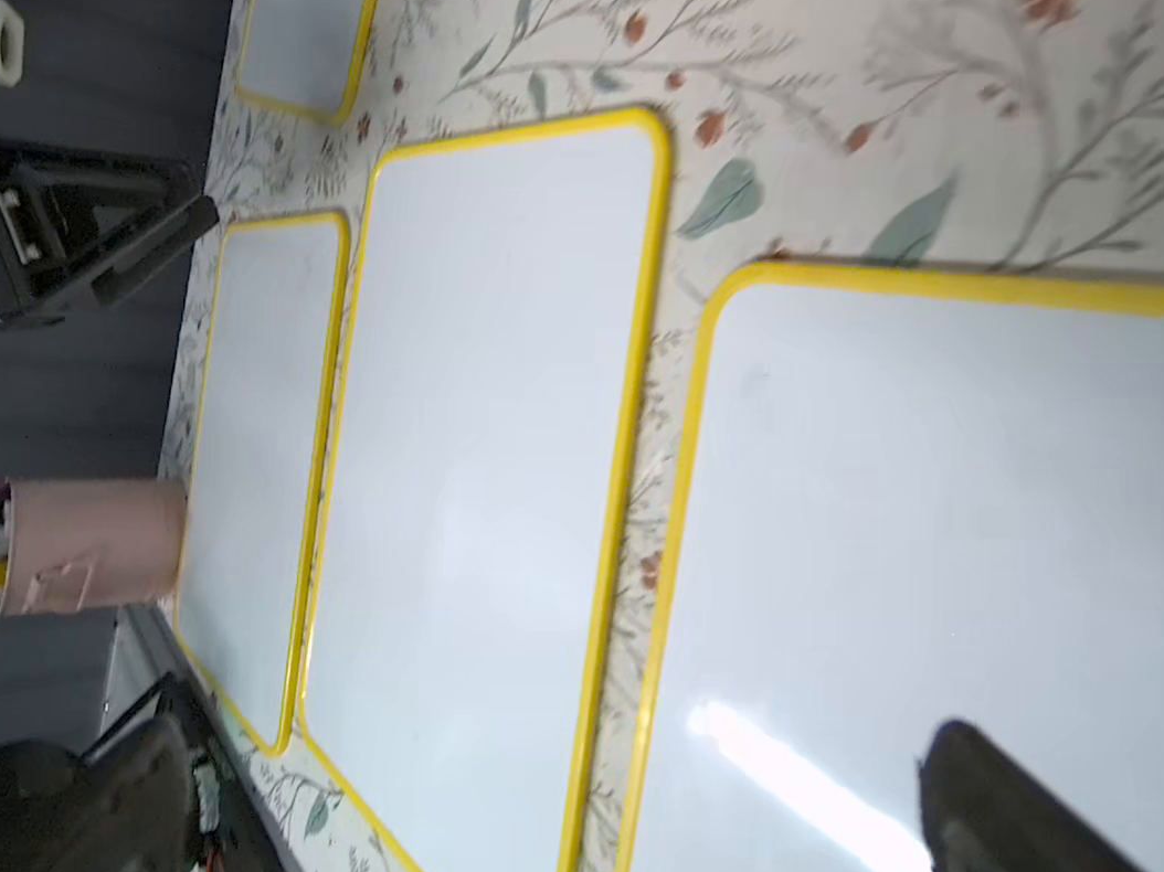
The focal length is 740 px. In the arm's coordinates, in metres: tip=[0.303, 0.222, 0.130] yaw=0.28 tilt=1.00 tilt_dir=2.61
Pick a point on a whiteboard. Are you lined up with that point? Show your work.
Whiteboard: pixel (503, 291)
Where the gripper would land if lowered straight down: (940, 647)
Gap right in the picture ≈ -0.167 m
Gap up in the picture ≈ 0.113 m
Picture right, in the arm's axes = (cos(yaw), sin(yaw)) = (cos(0.28), sin(0.28)) = (0.961, 0.276)
Picture up, in the arm's axes = (-sin(yaw), cos(yaw)) = (-0.276, 0.961)
Move = gap right × picture right + gap up × picture up = -0.167 × (0.961, 0.276) + 0.113 × (-0.276, 0.961) = (-0.192, 0.063) m
Goal = tip + move = (0.303, 0.222) + (-0.192, 0.063) = (0.111, 0.285) m
Length of the move = √((-0.192)² + 0.063²) = 0.202 m
Lined up (within 0.02 m)? 0.202 ≥ 0.02, so no
